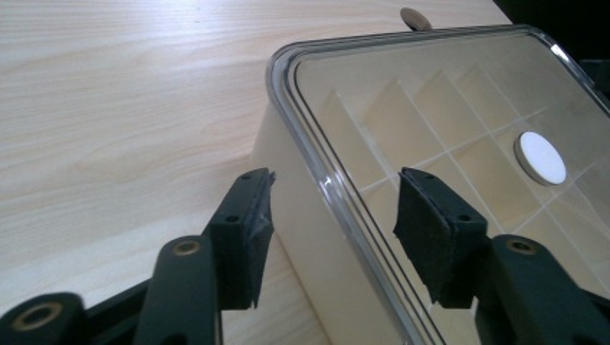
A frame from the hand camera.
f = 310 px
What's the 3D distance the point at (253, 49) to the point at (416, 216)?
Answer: ~21.1 cm
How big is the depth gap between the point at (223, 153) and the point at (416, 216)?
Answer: ~11.0 cm
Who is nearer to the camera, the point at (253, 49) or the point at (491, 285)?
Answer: The point at (491, 285)
